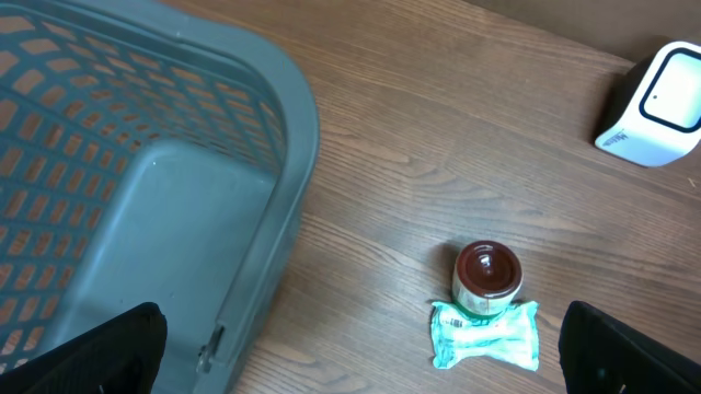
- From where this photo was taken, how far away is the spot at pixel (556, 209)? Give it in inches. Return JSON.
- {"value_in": 18.2}
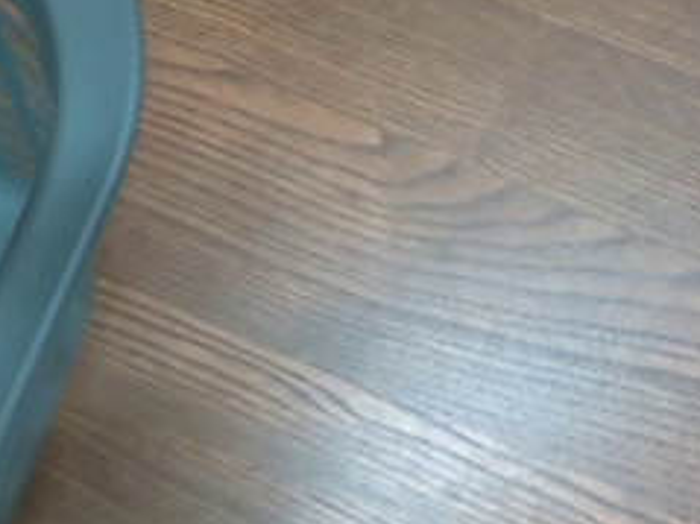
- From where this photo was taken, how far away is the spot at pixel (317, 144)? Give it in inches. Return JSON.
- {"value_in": 18.8}
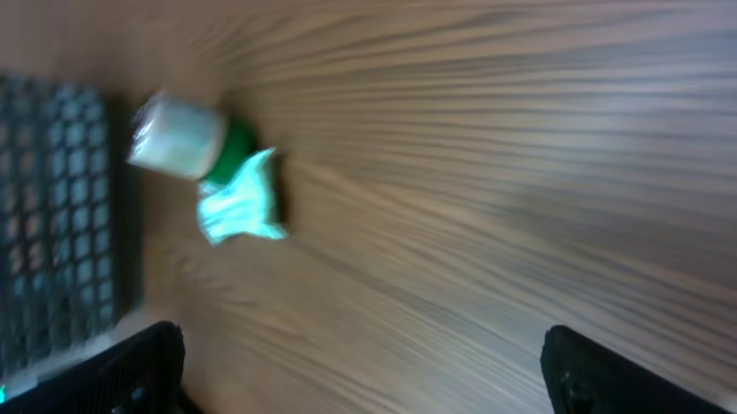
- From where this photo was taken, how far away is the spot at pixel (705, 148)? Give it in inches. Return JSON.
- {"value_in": 6.7}
